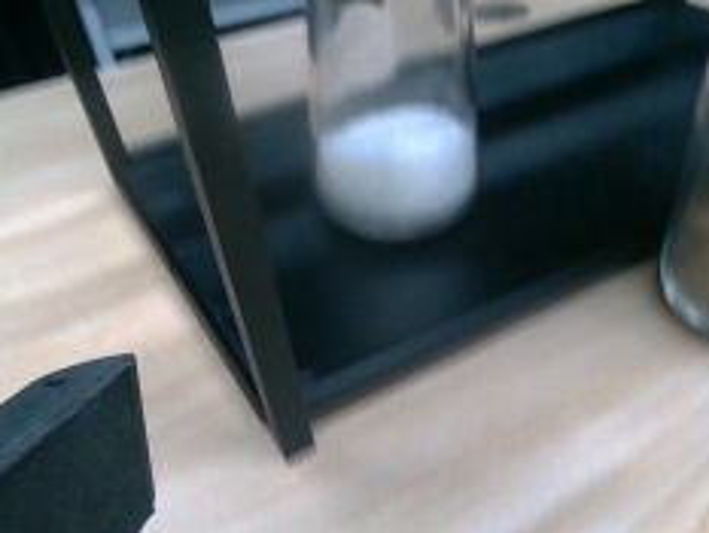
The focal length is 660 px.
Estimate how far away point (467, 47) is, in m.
0.23
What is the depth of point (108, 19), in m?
1.57
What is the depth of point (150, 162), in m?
0.31
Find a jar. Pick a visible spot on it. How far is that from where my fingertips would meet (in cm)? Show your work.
Where the fingertips would meet: at (458, 386), depth ≈ 11.4 cm
Jar: at (391, 28), depth ≈ 20.5 cm
Forward = object depth - fingertip depth = 20.5 - 11.4 = 9.1 cm
Right of the fingertips ≈ -1.3 cm
Down from the fingertips ≈ -10.5 cm
Distance = √(forward² + right² + down²) = √(9.1² + (-1.3)² + (-10.5)²) = 14.0 cm
